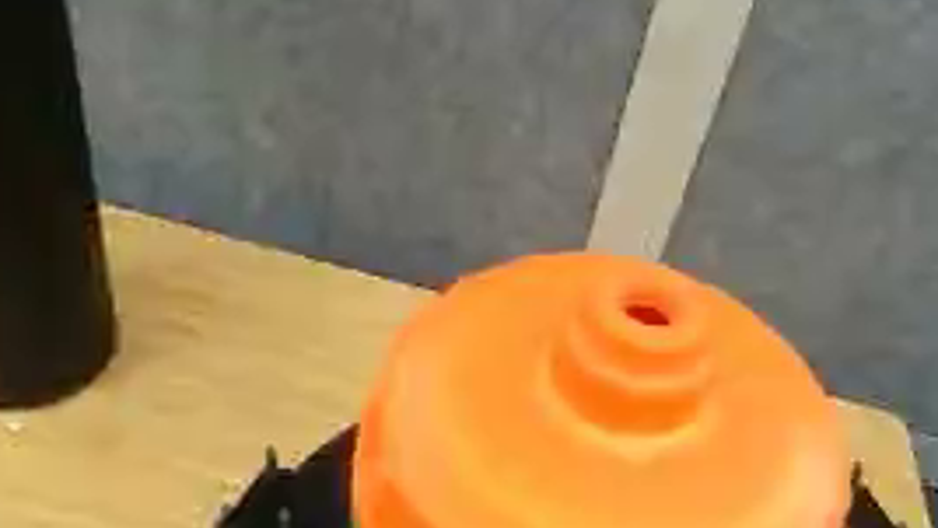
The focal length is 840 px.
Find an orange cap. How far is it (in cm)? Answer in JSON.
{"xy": [603, 463], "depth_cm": 9.8}
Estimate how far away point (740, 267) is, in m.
0.449
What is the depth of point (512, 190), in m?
0.432
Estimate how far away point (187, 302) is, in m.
0.408
